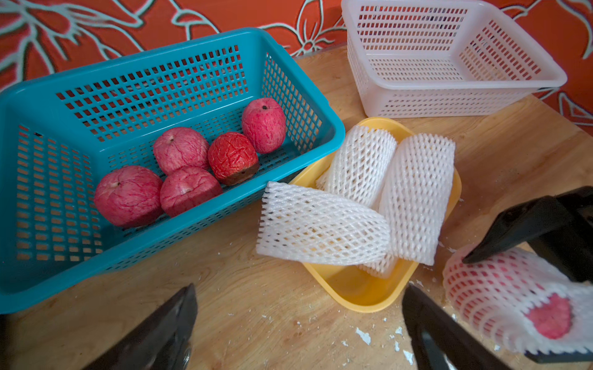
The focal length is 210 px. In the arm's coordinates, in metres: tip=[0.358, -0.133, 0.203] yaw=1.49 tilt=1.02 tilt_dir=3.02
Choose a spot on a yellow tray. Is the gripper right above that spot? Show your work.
Yellow tray: pixel (352, 291)
Where the gripper would land: (291, 307)
Error right in the image ≈ 0.077 m
Error up in the image ≈ 0.015 m
Image right, in the arm's axes = (cos(yaw), sin(yaw)) = (cos(1.49), sin(1.49)) = (0.081, 0.997)
Image up, in the arm's axes = (-sin(yaw), cos(yaw)) = (-0.997, 0.081)
Move = error right * image right + error up * image up = 0.077 * (0.081, 0.997) + 0.015 * (-0.997, 0.081) = (-0.009, 0.078) m
New position = tip + move = (0.358, -0.133) + (-0.009, 0.078) = (0.349, -0.055) m
Distance to move = sqrt((-0.009)^2 + 0.078^2) = 0.079 m
Lined up (within 0.02 m)? 0.079 >= 0.02, so no
